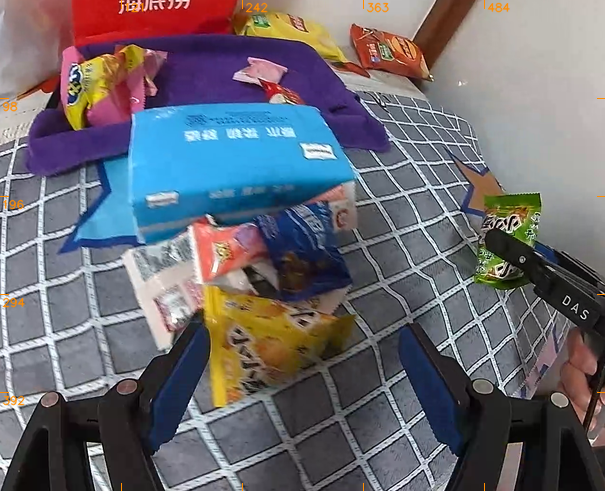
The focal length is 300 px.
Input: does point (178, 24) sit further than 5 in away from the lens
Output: Yes.
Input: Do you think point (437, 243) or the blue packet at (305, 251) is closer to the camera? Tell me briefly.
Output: It's the blue packet at (305, 251).
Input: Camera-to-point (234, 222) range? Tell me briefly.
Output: It's roughly 8.1 in from the lens.
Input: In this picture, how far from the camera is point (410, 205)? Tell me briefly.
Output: The camera is 11.5 in from point (410, 205).
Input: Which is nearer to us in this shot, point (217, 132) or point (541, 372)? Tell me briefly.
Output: Point (217, 132) is closest.
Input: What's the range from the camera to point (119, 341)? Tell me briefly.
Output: It's 6.0 in away.
